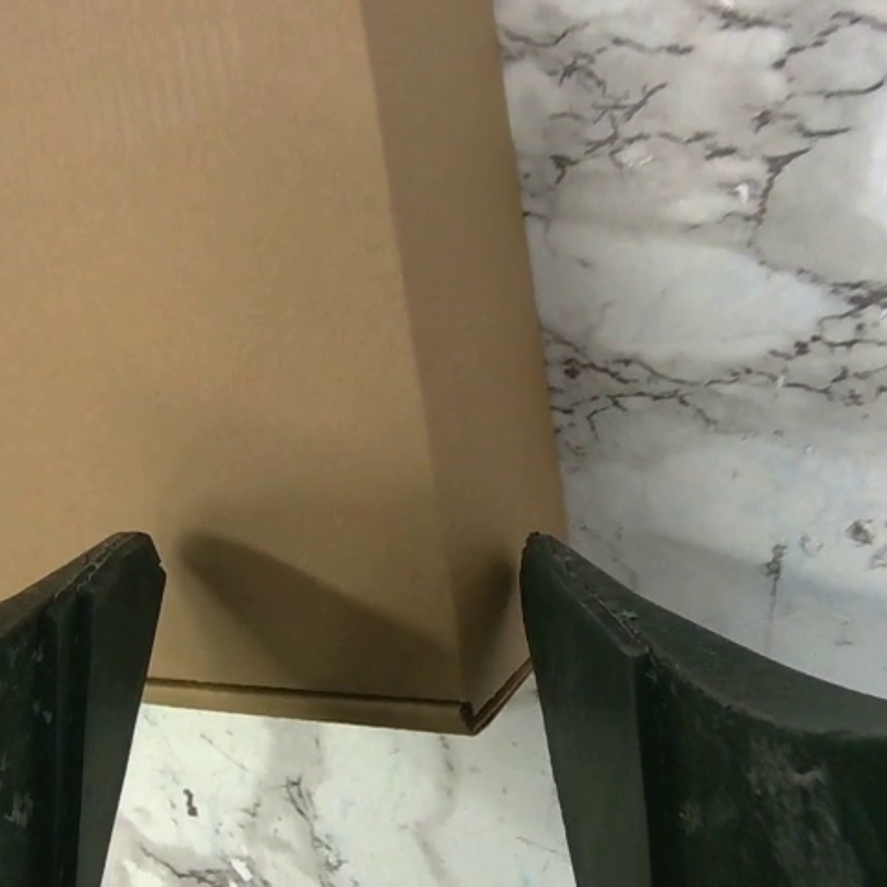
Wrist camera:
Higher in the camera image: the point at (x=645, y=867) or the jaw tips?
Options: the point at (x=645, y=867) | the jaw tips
the jaw tips
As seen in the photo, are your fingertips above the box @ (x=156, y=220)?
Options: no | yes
no
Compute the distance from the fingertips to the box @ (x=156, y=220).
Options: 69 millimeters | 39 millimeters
69 millimeters
